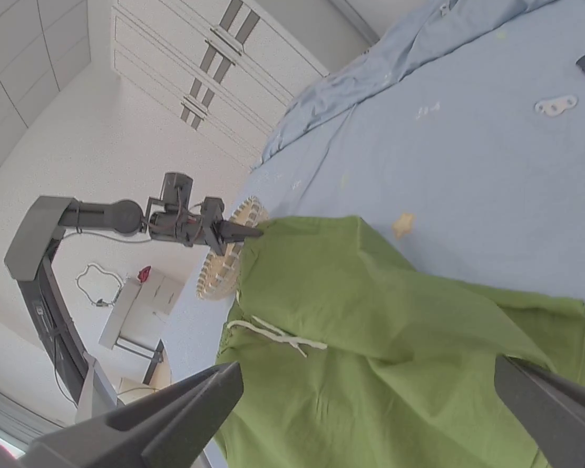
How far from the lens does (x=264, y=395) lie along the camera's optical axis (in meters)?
0.30

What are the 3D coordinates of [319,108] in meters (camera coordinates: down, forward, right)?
(-0.437, 0.901, 0.081)

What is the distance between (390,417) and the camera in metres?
0.19

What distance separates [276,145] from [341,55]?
70.5 centimetres

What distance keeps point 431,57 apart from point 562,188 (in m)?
0.50

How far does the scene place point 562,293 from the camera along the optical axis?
12.8 cm

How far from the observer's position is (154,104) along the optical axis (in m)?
2.35

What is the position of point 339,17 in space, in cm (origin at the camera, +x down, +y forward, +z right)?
(-131.6, 138.0, 21.8)

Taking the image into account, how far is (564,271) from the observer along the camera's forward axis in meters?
0.13

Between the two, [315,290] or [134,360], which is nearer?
[315,290]

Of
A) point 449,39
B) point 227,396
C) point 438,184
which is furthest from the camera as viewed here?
point 449,39

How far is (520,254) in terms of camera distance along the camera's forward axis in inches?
6.70

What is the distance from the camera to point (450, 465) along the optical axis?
0.13 meters

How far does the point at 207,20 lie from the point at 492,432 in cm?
189.8

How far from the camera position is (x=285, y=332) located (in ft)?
1.20

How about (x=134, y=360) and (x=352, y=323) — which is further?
(x=134, y=360)

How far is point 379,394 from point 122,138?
303.6 cm

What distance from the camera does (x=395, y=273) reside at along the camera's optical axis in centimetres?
22.4

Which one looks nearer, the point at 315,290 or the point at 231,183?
the point at 315,290

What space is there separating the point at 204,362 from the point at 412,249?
0.54 m

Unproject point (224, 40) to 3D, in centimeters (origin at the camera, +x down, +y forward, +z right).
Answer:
(-109.9, 140.0, -44.6)

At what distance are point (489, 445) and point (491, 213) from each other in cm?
19.8

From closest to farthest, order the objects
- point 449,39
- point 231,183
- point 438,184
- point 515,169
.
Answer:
point 515,169
point 438,184
point 449,39
point 231,183
